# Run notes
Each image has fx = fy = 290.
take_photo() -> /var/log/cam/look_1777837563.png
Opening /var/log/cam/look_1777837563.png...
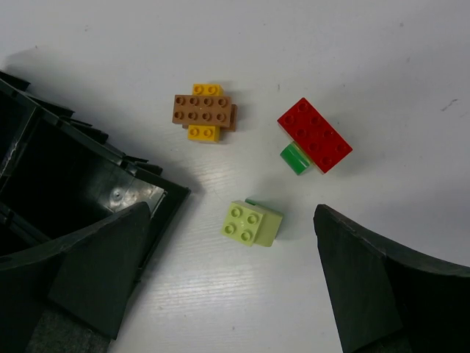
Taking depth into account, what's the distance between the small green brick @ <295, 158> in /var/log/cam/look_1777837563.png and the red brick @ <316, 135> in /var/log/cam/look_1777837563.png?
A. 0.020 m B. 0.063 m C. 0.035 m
B.
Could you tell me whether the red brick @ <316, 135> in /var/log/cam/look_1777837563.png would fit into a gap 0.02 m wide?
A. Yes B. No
B.
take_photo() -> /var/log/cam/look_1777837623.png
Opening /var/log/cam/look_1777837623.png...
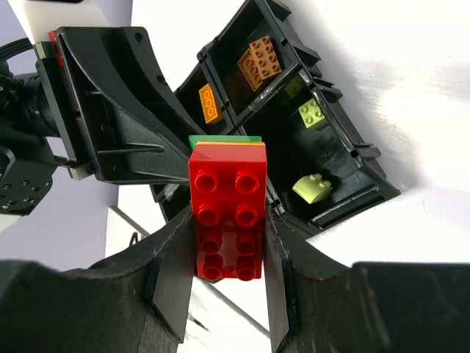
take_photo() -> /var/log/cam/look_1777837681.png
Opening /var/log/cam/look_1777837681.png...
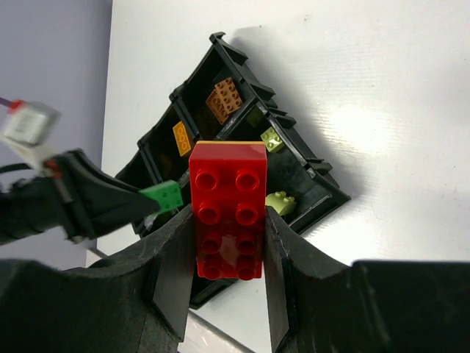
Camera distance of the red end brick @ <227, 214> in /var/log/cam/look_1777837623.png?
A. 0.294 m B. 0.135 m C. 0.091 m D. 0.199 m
B.
